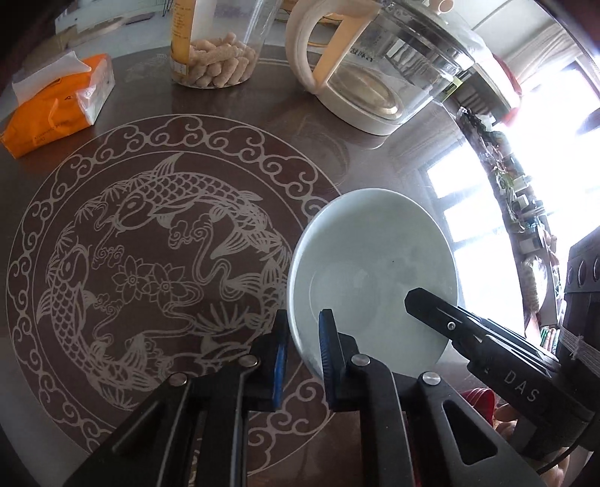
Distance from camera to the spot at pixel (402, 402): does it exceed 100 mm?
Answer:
no
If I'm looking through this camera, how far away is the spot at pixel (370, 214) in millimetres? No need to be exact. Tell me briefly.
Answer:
About 130 mm from the camera.
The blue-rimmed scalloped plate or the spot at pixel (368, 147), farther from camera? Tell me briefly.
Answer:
I don't see any blue-rimmed scalloped plate in this image.
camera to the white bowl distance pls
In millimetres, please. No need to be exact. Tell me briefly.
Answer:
Somewhere near 148 mm.
